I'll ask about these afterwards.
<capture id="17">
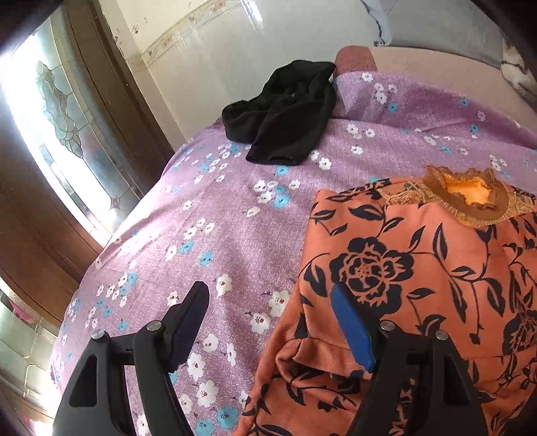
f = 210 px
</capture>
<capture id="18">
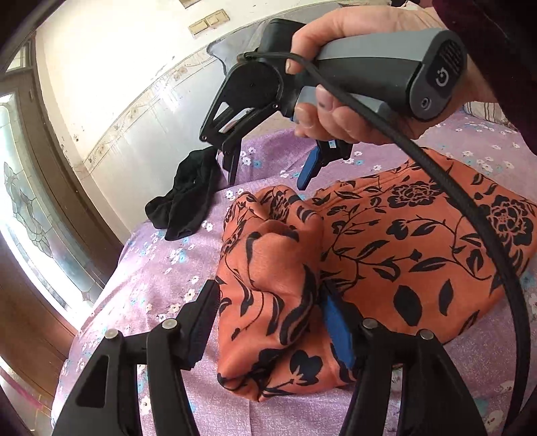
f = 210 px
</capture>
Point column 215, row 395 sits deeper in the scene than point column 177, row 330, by 6 cm.
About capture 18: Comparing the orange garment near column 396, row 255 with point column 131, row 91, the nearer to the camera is the orange garment near column 396, row 255.
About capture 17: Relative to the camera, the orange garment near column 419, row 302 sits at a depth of 12 cm.
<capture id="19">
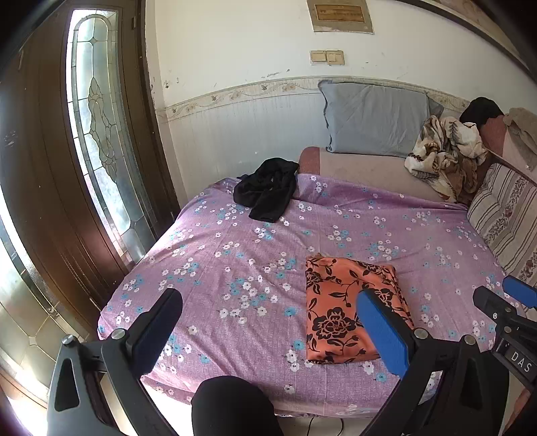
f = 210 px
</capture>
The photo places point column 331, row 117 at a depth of 82 cm.
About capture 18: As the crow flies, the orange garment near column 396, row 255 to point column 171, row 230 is 52 cm.
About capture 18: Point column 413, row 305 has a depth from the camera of 10 cm.
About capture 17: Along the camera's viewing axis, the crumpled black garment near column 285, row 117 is 35 cm out.
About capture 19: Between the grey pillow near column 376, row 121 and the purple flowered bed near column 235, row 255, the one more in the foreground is the purple flowered bed.
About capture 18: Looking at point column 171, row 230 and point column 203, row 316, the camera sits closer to point column 203, row 316.
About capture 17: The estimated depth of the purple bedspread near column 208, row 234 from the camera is 28 cm.
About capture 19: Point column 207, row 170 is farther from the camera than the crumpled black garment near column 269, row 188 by 37 cm.
